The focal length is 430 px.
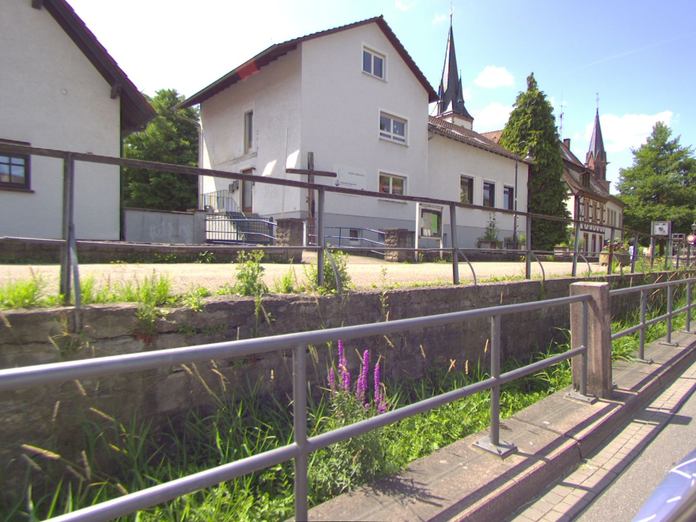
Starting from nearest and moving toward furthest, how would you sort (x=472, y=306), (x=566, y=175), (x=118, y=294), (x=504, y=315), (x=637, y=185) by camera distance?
(x=118, y=294) < (x=472, y=306) < (x=504, y=315) < (x=566, y=175) < (x=637, y=185)

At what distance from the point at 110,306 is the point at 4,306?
58 cm

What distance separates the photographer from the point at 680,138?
49005 mm

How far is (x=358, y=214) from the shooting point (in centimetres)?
1886

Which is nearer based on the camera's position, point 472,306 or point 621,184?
point 472,306

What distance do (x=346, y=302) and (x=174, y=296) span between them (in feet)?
4.76

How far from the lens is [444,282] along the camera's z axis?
17.2ft

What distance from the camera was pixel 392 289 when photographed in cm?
428

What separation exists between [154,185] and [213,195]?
11.2 m

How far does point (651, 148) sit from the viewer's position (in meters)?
49.7

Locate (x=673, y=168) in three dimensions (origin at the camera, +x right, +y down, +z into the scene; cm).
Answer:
(3618, -984, 4874)

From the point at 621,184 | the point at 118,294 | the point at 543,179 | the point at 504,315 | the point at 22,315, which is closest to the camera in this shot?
the point at 22,315

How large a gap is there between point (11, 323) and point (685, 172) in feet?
194

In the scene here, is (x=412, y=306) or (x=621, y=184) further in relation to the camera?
(x=621, y=184)

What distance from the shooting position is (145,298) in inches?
122

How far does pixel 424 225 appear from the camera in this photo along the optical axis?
45.1 ft

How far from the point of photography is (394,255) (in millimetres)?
13066

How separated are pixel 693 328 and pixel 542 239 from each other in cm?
2296

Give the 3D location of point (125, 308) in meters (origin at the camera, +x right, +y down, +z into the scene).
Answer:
(-1.43, 0.29, 2.73)

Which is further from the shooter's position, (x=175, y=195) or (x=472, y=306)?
(x=175, y=195)

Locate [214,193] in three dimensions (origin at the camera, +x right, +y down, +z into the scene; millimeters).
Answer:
(-6826, -3302, 21886)

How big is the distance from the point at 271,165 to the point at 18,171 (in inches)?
364

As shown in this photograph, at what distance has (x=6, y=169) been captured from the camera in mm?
10206
